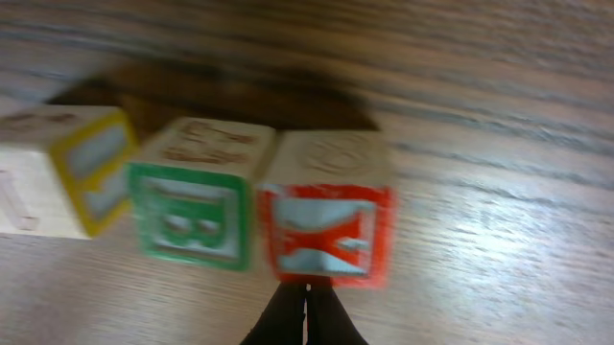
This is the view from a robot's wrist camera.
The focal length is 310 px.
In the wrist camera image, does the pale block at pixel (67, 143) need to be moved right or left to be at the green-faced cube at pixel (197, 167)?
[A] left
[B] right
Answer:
[B]
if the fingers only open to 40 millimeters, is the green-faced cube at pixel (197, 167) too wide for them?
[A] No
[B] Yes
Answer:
[A]
